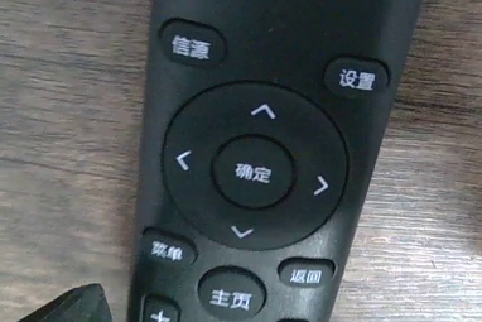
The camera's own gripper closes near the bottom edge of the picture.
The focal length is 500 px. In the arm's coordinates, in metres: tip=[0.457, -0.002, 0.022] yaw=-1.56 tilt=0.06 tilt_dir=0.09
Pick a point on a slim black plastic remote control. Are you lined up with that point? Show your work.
Slim black plastic remote control: at (285, 5)
Spot straight below the gripper: (317, 313)
Offset right in the picture ≈ -0.004 m
Offset up in the picture ≈ 0.058 m
Picture right, in the arm's axes = (cos(yaw), sin(yaw)) = (cos(-1.56), sin(-1.56)) = (0.011, -1.000)
Picture up, in the arm's axes = (-sin(yaw), cos(yaw)) = (1.000, 0.011)
Move = offset right * picture right + offset up * picture up = -0.004 * (0.011, -1.000) + 0.058 * (1.000, 0.011) = (0.058, 0.005) m
New position = tip + move = (0.457, -0.002) + (0.058, 0.005) = (0.515, 0.003) m
Length of the move = sqrt(0.058^2 + 0.005^2) = 0.058 m
Lined up (within 0.02 m)? 0.058 >= 0.02, so no
